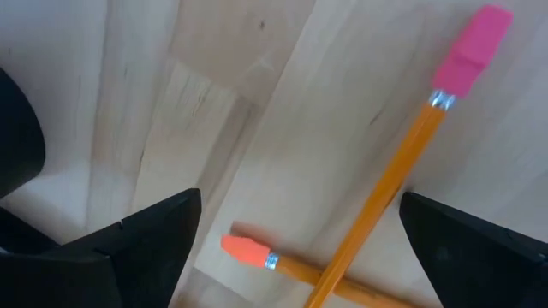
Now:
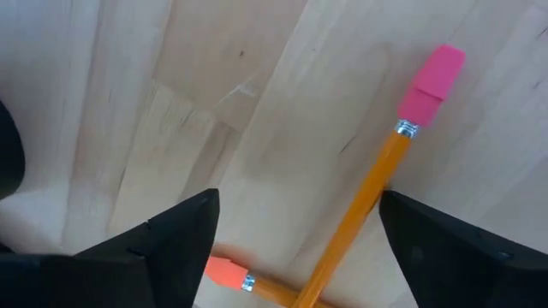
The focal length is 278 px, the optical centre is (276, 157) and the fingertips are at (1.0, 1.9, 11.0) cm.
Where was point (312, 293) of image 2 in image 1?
[337, 270]
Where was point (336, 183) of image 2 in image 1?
[360, 165]
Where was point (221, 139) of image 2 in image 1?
[241, 119]
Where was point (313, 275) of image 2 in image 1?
[338, 253]
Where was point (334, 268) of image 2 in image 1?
[358, 248]
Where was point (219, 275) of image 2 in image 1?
[241, 254]
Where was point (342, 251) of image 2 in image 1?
[366, 232]
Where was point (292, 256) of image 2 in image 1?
[314, 234]
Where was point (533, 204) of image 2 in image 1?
out of view
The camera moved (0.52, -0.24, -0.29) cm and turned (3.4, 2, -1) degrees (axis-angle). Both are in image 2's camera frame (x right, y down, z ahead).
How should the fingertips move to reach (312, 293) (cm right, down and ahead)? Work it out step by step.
In image 1: (337, 270)
Lens distortion: small
Corrected for the turn = (337, 270) rotated by (-3.4, -2, 1) degrees = (326, 290)
Disparity in x = 326 − 312 = 14 px
Pixels from centre = 326 − 276 = 50 px
Depth = (focal length × move right − pixels from centre × move ahead) ÷ disparity = (278 × 0.52 − 50 × (-0.29)) ÷ 14 = (144.56 − (-14.5)) ÷ 14 = 159.06 ÷ 14 = 11.4 cm
Right of the camera = (x − centre x) × depth ÷ focal length = (312 − 276) × 11.4 ÷ 278 = 1.5 cm
Down from the camera = (y − centre y) × depth ÷ focal length = (293 − 157) × 11.4 ÷ 278 = 5.6 cm
Offset = (right, down, depth) − fingertips = (1.5, 5.6, 11.4) − (1.0, 1.9, 11.0) = (0.5, 3.7, 0.4) cm
Between the fingers? no
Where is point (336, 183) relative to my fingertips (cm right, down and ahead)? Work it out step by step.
In image 1: (360, 165)
Lens distortion: small, but the parallax is too slight for a reliable depth
Depth ≈ 10.9 cm
Right of the camera = (x − centre x) × depth ÷ focal length = (336 − 276) × 10.9 ÷ 278 = 2.4 cm
Down from the camera = (y − centre y) × depth ÷ focal length = (183 − 157) × 10.9 ÷ 278 = 1.0 cm
Offset = (right, down, depth) − fingertips = (2.4, 1.0, 10.9) − (1.0, 1.9, 11.0) = (1.4, -0.9, -0.1) cm
Between the fingers? yes
